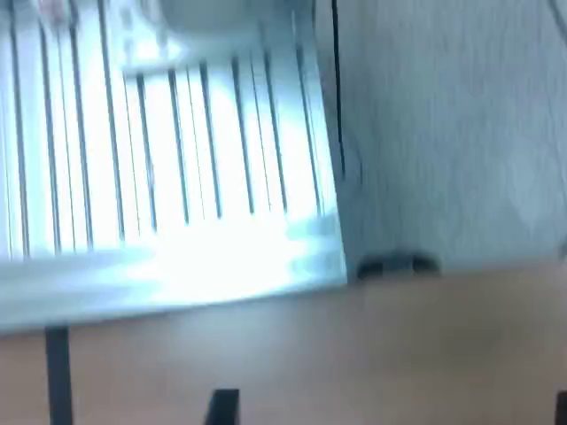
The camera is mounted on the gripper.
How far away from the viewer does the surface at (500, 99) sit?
Approximately 1278 mm.
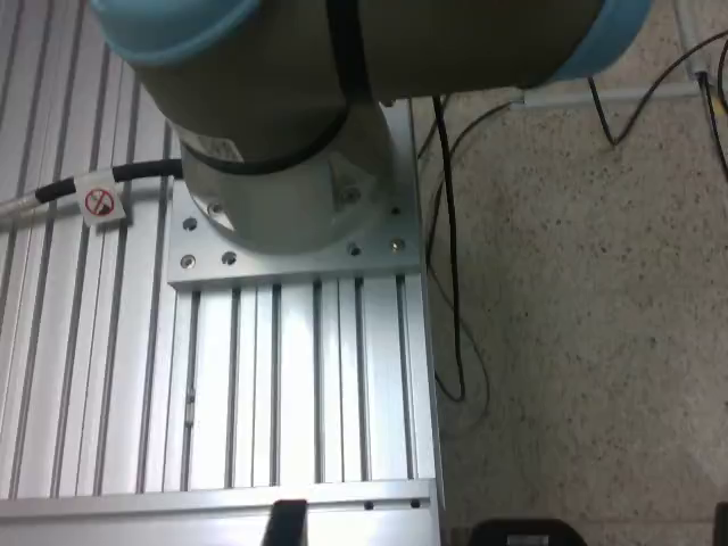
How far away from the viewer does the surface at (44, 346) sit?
Approximately 511 mm.
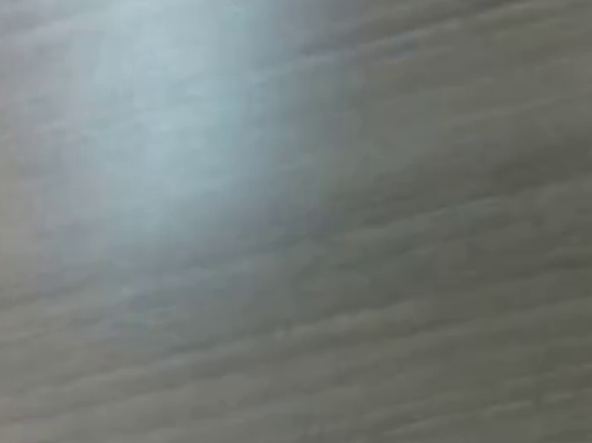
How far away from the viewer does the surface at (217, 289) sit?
Approximately 220 mm.
